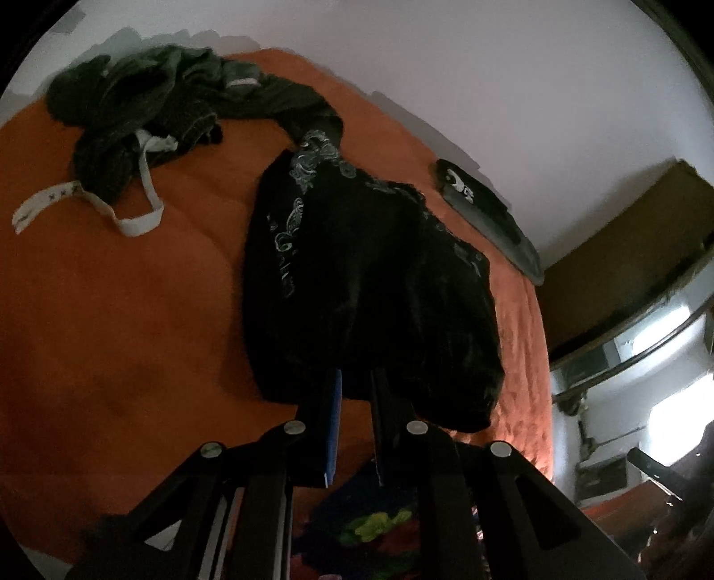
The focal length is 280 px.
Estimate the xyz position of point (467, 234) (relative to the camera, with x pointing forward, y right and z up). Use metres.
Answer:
(0.702, 0.314, 0.190)

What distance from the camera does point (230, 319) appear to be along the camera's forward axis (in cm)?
27.0

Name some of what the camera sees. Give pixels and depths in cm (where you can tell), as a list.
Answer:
- colourful cloth (375,527): 18.9 cm
- black garment (371,290)
- white strap (141,226): 24.2 cm

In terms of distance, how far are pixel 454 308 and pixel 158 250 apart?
1.425 feet

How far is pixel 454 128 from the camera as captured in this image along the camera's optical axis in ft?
3.280

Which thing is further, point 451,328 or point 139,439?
point 451,328

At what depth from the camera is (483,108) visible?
88.4 cm

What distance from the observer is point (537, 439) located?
0.431m

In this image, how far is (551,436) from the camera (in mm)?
463

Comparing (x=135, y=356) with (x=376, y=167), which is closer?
(x=135, y=356)

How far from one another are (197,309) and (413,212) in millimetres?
433

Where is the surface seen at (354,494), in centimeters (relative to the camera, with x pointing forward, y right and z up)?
(22.2, 0.0, -18.8)

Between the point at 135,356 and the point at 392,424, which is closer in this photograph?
the point at 392,424

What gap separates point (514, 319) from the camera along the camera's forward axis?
620mm

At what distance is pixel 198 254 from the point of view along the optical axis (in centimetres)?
28.5

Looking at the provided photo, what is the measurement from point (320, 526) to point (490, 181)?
4.690 feet

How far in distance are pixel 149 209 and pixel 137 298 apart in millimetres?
130

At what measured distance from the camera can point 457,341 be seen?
375 millimetres
